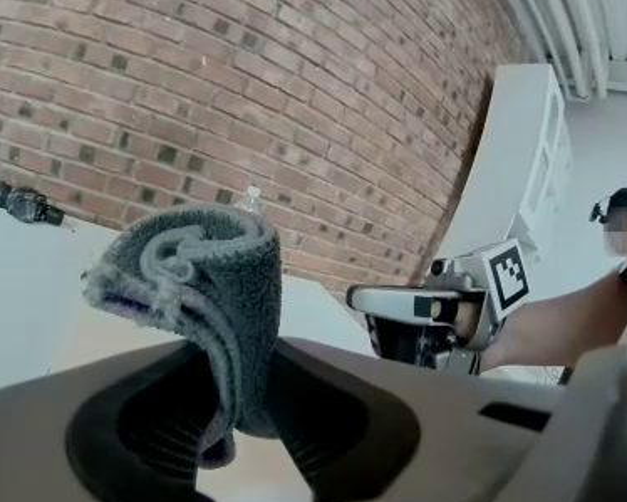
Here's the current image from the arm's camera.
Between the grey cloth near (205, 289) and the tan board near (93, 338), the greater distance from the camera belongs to the tan board.
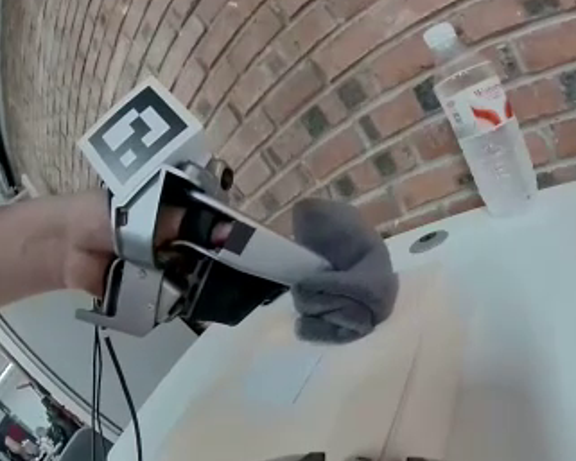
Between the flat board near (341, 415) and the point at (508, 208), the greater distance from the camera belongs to the point at (508, 208).
